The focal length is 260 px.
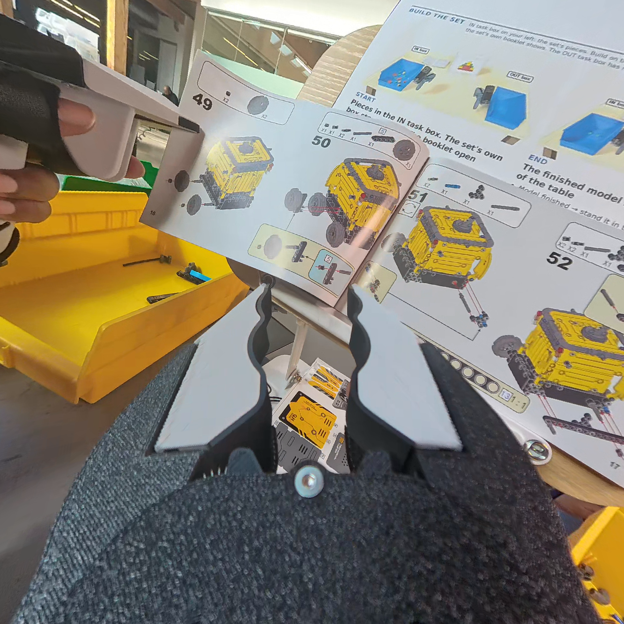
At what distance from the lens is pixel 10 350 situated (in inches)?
7.88

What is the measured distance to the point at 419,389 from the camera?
0.248ft

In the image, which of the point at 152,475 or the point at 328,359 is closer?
the point at 152,475

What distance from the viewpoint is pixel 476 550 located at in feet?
0.14

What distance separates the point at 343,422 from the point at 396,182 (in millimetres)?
256

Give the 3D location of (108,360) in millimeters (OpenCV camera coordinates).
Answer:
(-167, 40, 214)

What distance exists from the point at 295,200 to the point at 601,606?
1.537 ft

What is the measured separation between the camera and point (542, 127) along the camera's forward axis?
0.557 feet

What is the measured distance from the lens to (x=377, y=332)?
98mm

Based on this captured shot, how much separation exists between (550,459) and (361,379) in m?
0.14

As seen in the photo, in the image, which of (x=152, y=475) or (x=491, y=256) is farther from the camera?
(x=491, y=256)

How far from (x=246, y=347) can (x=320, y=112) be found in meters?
0.20

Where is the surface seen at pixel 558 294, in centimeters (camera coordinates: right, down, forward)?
(14.4, -1.0, 15.2)

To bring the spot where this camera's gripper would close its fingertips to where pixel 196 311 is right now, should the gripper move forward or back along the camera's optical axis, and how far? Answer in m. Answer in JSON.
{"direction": "forward", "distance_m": 0.160}

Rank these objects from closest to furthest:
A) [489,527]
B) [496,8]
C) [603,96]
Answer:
1. [489,527]
2. [603,96]
3. [496,8]

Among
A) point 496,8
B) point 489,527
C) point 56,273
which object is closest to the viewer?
point 489,527

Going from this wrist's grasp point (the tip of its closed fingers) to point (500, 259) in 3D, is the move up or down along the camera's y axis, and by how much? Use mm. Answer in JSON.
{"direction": "up", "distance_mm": 19}

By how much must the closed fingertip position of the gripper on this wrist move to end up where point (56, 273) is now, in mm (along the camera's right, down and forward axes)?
(-330, -36, 185)

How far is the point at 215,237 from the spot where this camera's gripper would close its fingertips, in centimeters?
9.5

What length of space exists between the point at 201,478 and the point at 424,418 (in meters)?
0.06

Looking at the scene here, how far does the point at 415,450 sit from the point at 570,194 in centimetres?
19.6

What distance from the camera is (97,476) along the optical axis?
5.6 centimetres

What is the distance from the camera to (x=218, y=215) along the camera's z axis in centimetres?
19.9

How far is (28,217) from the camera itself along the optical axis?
0.572 ft

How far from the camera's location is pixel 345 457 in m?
0.27

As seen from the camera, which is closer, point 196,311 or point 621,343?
point 621,343

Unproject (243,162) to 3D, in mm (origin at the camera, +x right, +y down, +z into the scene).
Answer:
(-52, -114, 200)
